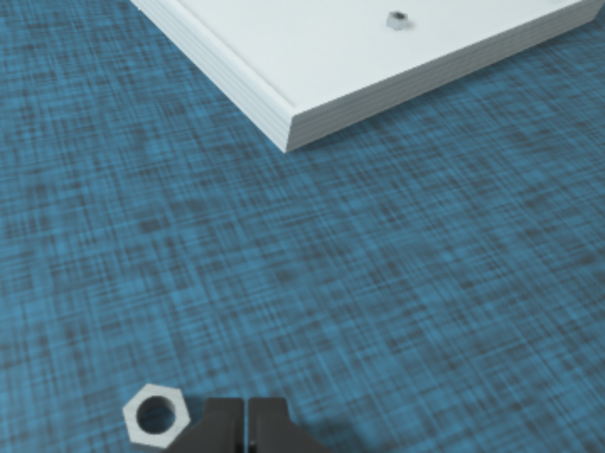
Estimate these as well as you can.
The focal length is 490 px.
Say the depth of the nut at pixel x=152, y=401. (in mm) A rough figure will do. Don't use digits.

One hundred twenty-nine millimetres

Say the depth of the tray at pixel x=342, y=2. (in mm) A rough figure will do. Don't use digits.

Two hundred ninety-three millimetres

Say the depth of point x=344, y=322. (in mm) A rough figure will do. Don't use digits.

One hundred sixty-three millimetres

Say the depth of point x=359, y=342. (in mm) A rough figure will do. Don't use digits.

One hundred fifty-nine millimetres

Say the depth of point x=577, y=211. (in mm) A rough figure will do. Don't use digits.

Two hundred seventeen millimetres

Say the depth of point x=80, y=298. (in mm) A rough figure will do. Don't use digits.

One hundred fifty millimetres

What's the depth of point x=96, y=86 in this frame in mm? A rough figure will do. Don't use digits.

Two hundred eighteen millimetres

